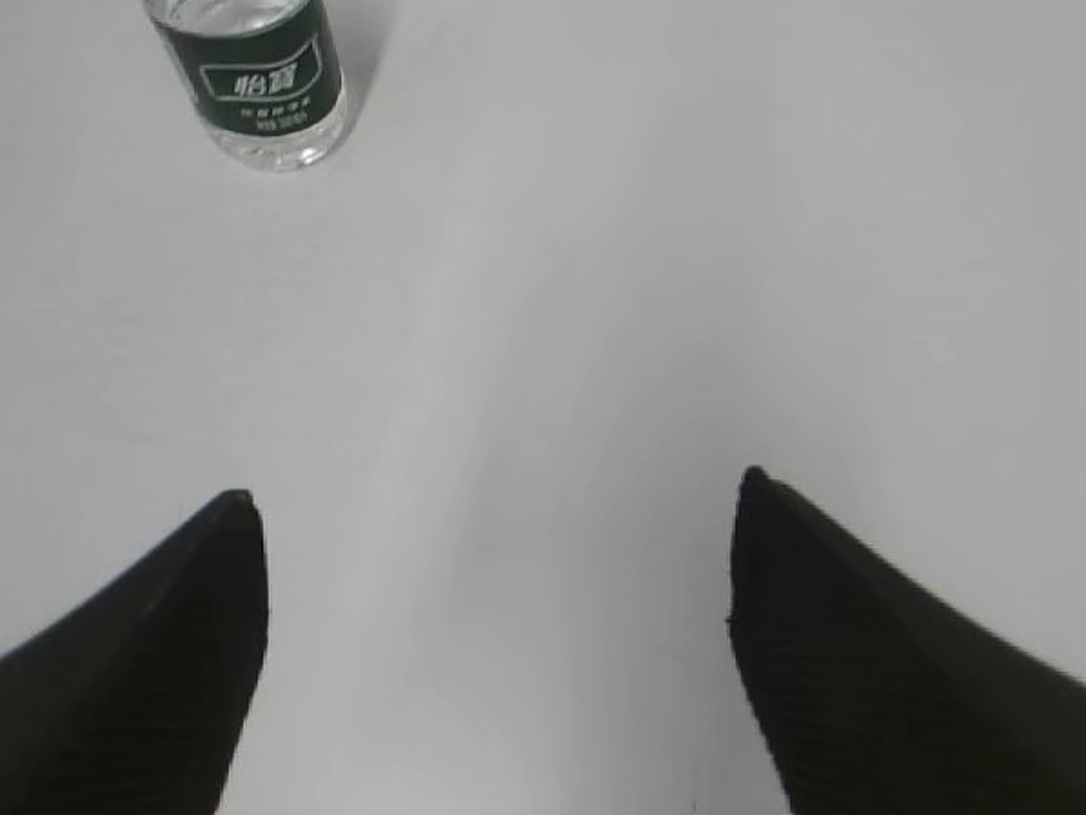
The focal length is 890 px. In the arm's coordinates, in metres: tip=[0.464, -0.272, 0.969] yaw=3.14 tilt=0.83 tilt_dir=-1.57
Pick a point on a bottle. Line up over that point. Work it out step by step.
Bottle: at (255, 64)
Where the gripper would land: (496, 647)
Error right in the picture ≈ -0.081 m
Error up in the picture ≈ 0.192 m
Picture right, in the arm's axes = (cos(yaw), sin(yaw)) = (cos(3.14), sin(3.14)) = (-1.000, 0.002)
Picture up, in the arm's axes = (-sin(yaw), cos(yaw)) = (-0.002, -1.000)
Move = error right × picture right + error up × picture up = -0.081 × (-1.000, 0.002) + 0.192 × (-0.002, -1.000) = (0.081, -0.192) m
Goal = tip + move = (0.464, -0.272) + (0.081, -0.192) = (0.545, -0.464) m
Length of the move = √(0.081² + (-0.192)²) = 0.208 m
Lined up before the move (within 0.02 m)? 0.208 ≥ 0.02, so no
